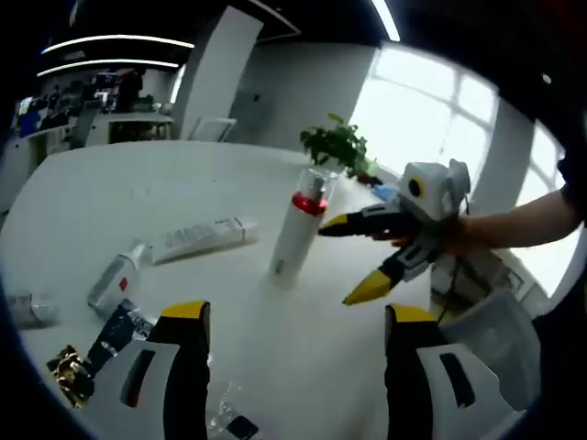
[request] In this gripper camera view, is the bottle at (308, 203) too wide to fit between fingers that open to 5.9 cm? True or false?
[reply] false
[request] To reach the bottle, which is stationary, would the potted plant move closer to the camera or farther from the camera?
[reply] closer
